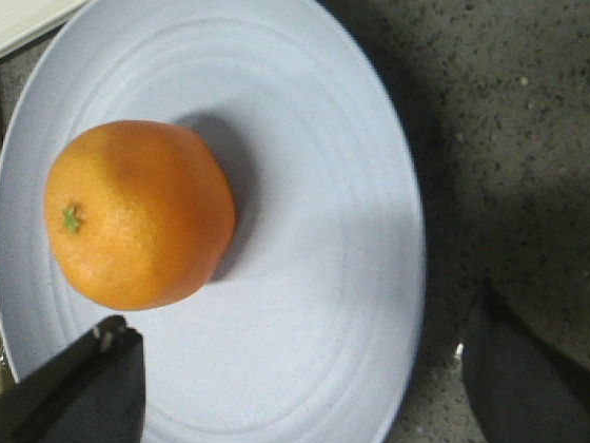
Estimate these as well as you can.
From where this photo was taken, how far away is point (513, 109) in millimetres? 167
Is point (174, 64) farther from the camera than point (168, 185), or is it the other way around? point (174, 64)
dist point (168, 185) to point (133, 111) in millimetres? 89
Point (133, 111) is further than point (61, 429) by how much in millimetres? 168
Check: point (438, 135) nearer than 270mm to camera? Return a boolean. True
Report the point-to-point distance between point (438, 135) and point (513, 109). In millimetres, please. 24
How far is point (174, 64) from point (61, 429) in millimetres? 185
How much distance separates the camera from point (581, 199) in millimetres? 157
